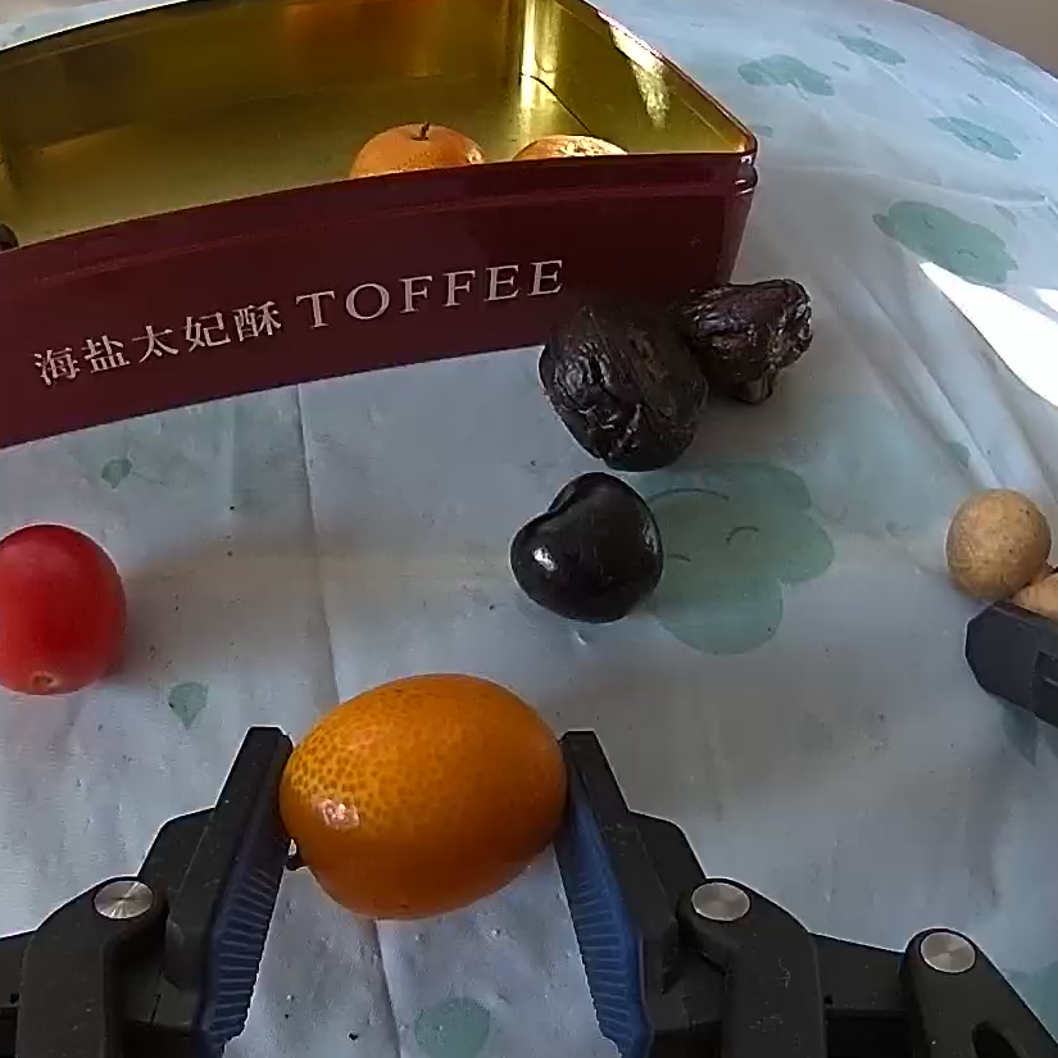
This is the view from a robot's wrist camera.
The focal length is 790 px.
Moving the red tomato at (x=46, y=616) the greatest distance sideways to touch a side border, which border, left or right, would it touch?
right
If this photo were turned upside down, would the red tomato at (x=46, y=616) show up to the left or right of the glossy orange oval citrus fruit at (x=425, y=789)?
right
